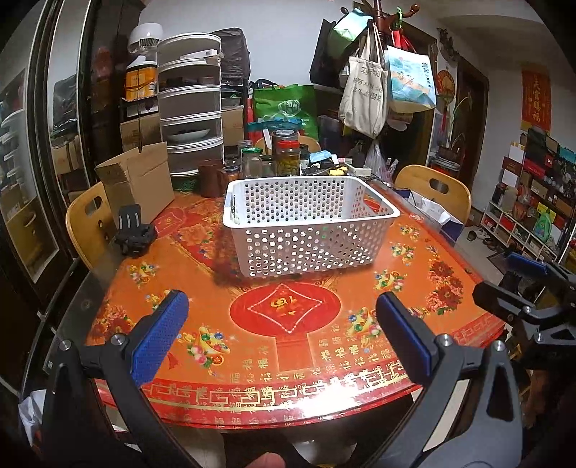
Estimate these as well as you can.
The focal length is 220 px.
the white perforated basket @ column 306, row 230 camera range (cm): 33.4
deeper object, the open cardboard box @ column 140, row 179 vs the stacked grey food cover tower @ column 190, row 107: stacked grey food cover tower
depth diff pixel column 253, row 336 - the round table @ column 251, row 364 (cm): 4.0
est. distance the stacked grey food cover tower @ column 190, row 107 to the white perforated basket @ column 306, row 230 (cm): 60.4
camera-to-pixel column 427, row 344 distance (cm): 6.3
